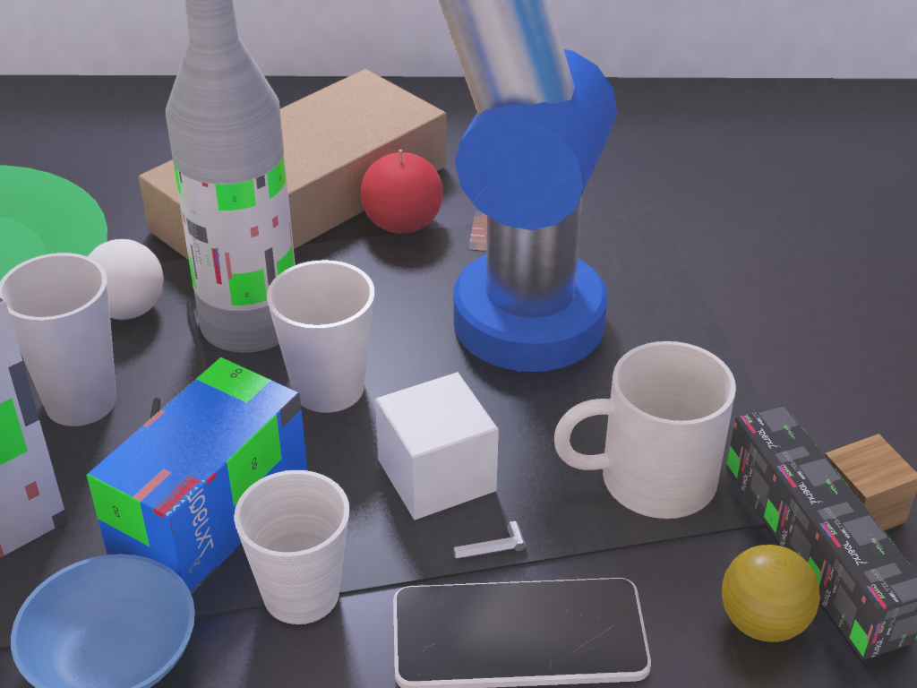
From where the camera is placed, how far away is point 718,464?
869 mm

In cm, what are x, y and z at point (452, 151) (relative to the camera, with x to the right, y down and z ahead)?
(-0.5, -17.2, 120.7)

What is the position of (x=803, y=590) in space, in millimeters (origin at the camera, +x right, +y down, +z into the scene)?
(199, 142, 775)

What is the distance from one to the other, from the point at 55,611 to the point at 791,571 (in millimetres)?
434

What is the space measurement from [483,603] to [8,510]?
299 mm

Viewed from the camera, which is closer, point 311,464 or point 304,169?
point 311,464

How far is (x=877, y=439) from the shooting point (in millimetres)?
873

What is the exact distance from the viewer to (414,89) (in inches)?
50.75

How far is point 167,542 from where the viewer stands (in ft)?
2.61

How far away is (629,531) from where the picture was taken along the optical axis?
869mm

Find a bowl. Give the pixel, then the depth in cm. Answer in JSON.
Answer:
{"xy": [104, 624], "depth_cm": 80.7}

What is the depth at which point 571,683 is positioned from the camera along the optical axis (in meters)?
0.78

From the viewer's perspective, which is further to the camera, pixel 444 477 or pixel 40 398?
pixel 40 398

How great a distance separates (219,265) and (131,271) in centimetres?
8.4

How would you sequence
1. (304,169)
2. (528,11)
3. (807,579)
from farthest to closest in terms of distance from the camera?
(304,169) → (528,11) → (807,579)

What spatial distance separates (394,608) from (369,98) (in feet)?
1.68

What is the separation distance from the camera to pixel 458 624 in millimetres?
806

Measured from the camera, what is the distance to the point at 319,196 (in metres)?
1.08

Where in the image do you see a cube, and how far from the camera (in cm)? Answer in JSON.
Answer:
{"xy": [877, 478], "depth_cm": 84.7}
